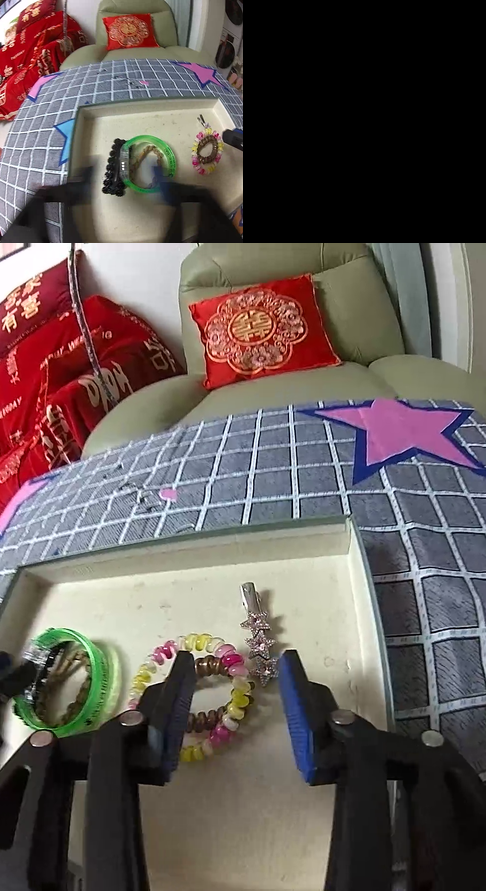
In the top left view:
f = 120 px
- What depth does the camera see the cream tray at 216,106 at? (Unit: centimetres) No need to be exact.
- About 19cm.
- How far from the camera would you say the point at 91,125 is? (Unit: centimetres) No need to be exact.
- Looks like 19cm.
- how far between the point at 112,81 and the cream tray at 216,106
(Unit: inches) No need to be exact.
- Just about 10in.
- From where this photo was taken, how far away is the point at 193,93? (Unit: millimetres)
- I'd estimate 239mm.
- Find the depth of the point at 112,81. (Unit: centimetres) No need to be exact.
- Approximately 27cm.
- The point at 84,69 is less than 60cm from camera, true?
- Yes
